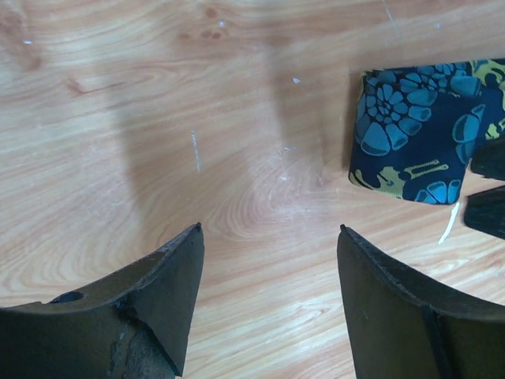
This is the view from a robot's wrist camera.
how far forward along the gripper's pointing direction is the blue-patterned fabric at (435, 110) relative to the finger tips
Answer in mm. Reply in plain English.
I'd say 58 mm.
Should the end effector go left or right so it's aligned with the blue-patterned fabric? Reply in plain English.
Going by the photo, right.
